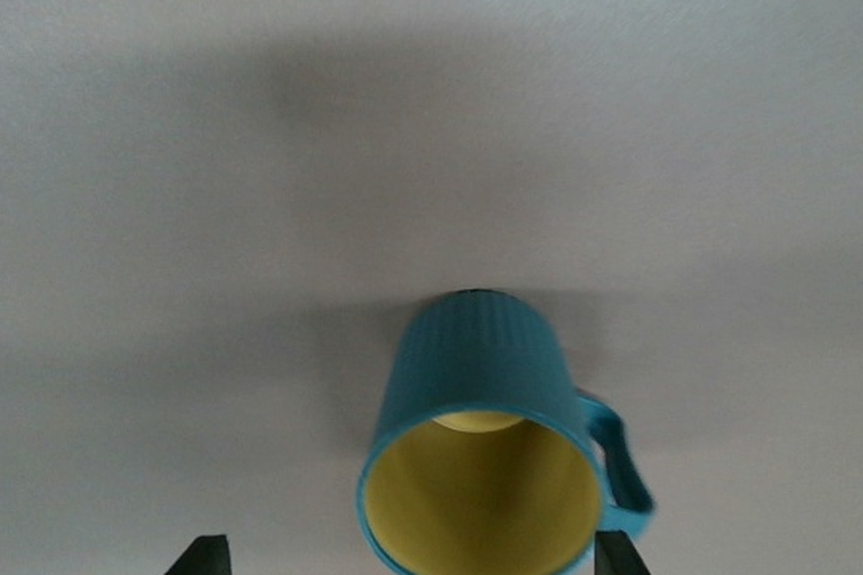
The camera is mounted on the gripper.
<question>How far must the fingertips go to be at the cup @ (483, 443)? Tell me briefly.</question>
<answer>13.0 cm in a straight line.</answer>
